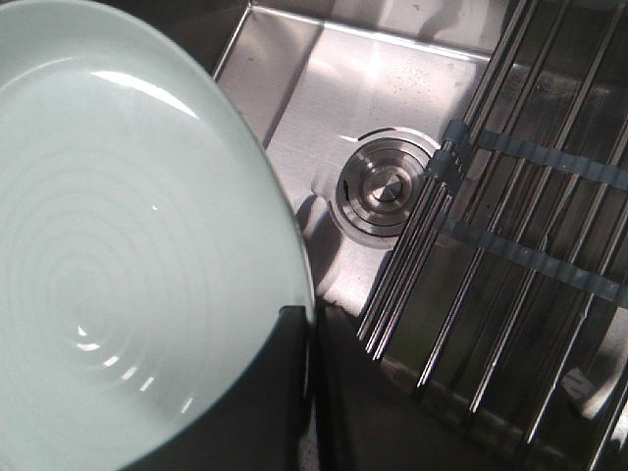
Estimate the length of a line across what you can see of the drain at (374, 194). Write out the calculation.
Physical size ≈ 10.5 cm
Opposite edges: (359, 229), (399, 139)
Size in pixels = sqrt((399 - 359)^2 + (229 - 139)^2) = 98 px
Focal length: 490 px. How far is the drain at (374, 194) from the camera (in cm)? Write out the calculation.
Depth = focal length * physical size / size in pixels = 490 * 10.5 / 98 = 52.5 cm
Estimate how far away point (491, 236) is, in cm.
34.9
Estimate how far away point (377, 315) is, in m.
0.301
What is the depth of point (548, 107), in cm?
46.1
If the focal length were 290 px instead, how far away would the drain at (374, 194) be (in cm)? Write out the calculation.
Depth = focal length * physical size / size in pixels = 290 * 10.5 / 98 = 31.1 cm
